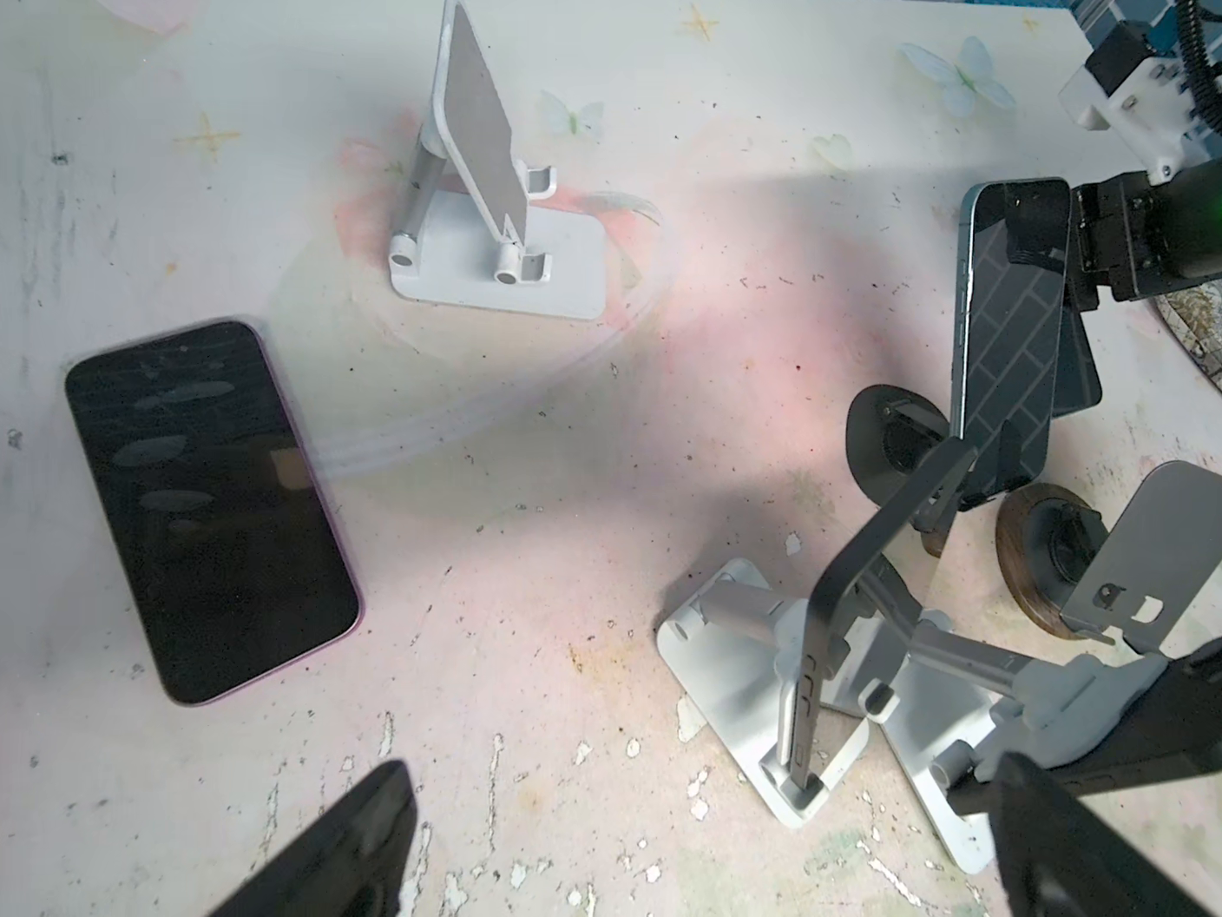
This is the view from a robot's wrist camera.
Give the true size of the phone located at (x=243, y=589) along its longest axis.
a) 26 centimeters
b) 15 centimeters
b
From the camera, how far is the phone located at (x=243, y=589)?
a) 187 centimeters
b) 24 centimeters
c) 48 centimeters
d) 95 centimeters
b
